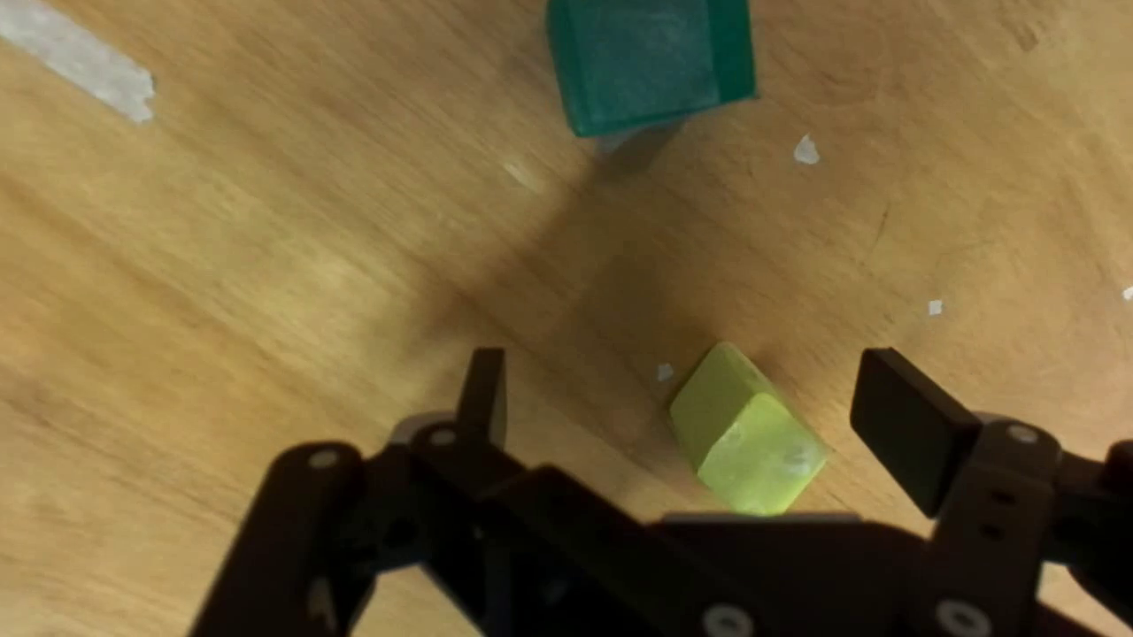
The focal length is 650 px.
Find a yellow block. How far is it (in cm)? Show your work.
Position in the image: (748, 433)
Endpoints: (686, 380), (797, 496)
Apparent size = √((797 − 686)² + (496 − 380)²) = 161 px
Real size ≈ 4.2 cm
Depth = focal length × real size / apparent size = 650 × 4.2 / 161 = 17.0 cm
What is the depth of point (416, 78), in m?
0.155
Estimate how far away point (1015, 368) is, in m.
0.195
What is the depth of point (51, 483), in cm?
18.0
